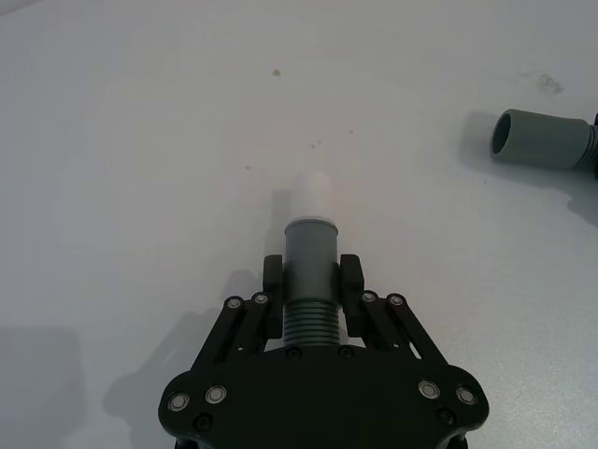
For this photo, is the point at (352, 316) or the point at (265, 240) closer to the camera?
A) the point at (352, 316)
B) the point at (265, 240)

A

What's the additional depth of the point at (305, 115) compared with the point at (316, 353)?
A) 8.0 centimetres
B) 17.3 centimetres
C) 11.8 centimetres

C

For the point at (71, 152) and the point at (499, 354), how much farther from the camera is the first?

2.7 centimetres

For this image, determine the depth of the point at (359, 376).
A) 10.6 centimetres
B) 6.1 centimetres

A

How far do you reckon the point at (305, 115) is from the point at (499, 354)?
A) 10.7 centimetres
B) 17.1 centimetres

B

